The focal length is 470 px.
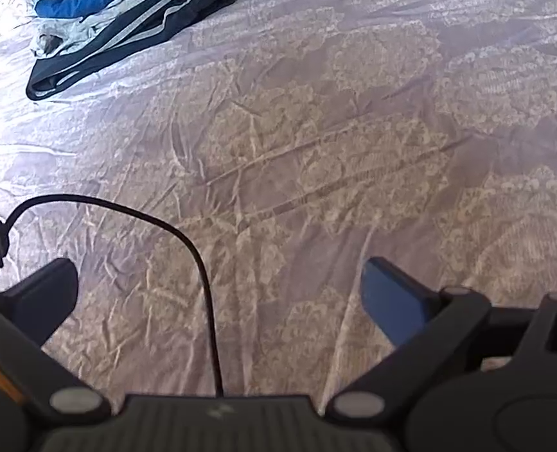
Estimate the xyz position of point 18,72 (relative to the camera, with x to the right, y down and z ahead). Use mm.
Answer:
(-463, -265, 738)

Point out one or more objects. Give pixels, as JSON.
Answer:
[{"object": "black cable", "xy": [189, 246]}]

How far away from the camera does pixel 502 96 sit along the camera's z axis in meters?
0.305

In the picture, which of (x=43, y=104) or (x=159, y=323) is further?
(x=43, y=104)

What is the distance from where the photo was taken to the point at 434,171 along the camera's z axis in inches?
11.48

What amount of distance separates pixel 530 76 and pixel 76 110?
1.619ft

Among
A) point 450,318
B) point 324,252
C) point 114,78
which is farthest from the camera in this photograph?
point 114,78

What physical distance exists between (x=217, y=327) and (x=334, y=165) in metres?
0.134

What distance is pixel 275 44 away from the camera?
1.511 feet

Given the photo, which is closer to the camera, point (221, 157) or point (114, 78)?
point (221, 157)

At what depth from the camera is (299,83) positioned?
1.330 feet

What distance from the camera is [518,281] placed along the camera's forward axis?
0.733 feet

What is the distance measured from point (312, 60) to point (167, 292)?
24.9cm

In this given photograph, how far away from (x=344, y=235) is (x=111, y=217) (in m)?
0.197

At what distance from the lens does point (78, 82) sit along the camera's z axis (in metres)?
0.595

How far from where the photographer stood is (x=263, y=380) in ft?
0.798

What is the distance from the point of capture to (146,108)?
481 mm

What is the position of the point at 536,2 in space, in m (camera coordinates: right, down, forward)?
(0.240, -0.187, 0.353)
